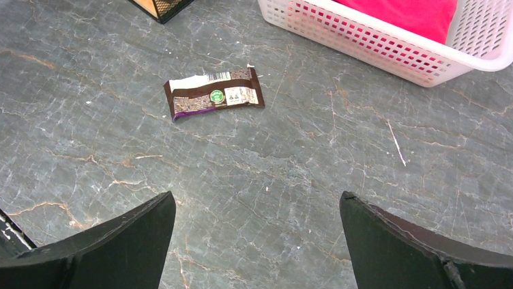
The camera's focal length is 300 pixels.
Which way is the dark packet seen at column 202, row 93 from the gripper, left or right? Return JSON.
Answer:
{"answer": "left"}
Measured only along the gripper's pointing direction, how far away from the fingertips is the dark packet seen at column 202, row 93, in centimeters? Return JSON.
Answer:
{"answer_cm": 23.6}
